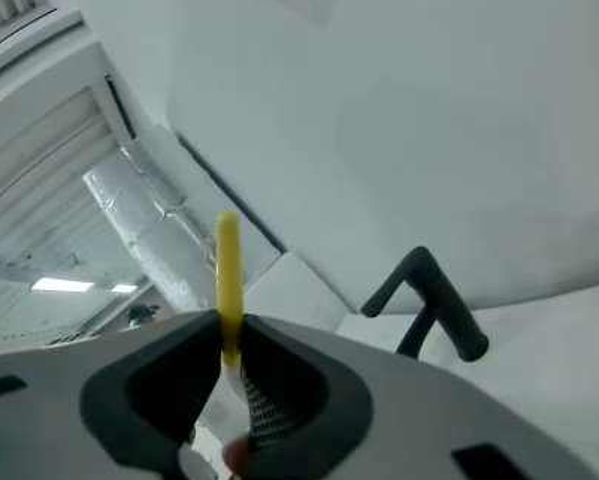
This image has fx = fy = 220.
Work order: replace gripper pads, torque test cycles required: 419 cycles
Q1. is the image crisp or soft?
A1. It's fairly soft, with little fine detail.

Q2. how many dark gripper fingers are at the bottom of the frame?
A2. There are two dark gripper fingers.

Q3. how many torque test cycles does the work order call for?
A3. 419 cycles

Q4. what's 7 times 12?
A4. It's 84

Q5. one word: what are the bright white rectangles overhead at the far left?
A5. Lights

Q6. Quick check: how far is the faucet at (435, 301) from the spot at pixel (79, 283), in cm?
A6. 383.3 centimetres

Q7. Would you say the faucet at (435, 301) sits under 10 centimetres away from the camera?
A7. No

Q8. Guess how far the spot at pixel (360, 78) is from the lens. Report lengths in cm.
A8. 24.0 centimetres

